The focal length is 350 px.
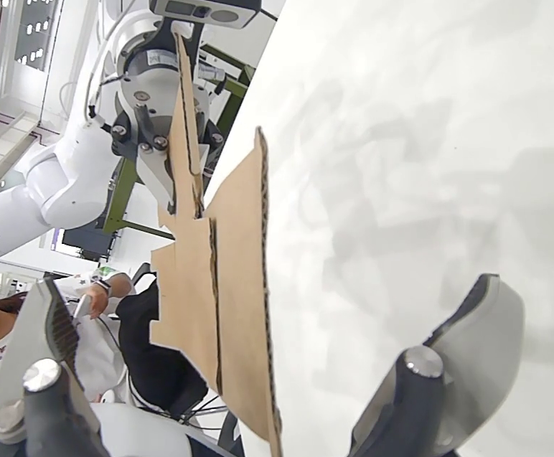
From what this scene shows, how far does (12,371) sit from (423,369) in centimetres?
9.6

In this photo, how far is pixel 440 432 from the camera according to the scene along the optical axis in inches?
2.84

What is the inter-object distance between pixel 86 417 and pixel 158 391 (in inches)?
39.70

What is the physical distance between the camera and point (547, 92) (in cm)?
21.9

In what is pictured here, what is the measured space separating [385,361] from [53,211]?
499mm

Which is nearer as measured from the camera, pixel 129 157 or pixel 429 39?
pixel 129 157

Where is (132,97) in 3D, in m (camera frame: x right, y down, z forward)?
(-0.108, -0.099, 0.252)

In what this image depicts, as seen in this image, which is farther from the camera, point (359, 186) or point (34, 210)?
point (34, 210)

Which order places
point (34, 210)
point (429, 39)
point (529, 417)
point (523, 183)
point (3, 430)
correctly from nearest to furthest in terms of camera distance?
point (3, 430) < point (529, 417) < point (523, 183) < point (429, 39) < point (34, 210)

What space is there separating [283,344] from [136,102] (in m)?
0.30

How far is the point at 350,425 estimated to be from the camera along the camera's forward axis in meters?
0.29

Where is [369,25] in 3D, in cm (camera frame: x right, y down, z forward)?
(10.5, -23.2, 40.5)

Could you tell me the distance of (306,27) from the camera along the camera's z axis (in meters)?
0.55

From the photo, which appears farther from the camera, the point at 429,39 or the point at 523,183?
the point at 429,39

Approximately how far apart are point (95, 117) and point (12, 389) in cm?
26.7

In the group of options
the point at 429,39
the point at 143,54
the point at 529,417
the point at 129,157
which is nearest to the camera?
the point at 529,417

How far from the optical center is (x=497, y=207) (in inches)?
9.05

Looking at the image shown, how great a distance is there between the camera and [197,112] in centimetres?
26.4

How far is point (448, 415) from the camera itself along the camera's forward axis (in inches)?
2.86

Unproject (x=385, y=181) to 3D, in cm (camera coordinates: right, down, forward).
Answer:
(9.9, -4.4, 32.5)

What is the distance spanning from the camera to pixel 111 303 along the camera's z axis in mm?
1002

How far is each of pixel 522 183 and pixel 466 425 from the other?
19.9 centimetres

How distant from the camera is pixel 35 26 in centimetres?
531.0
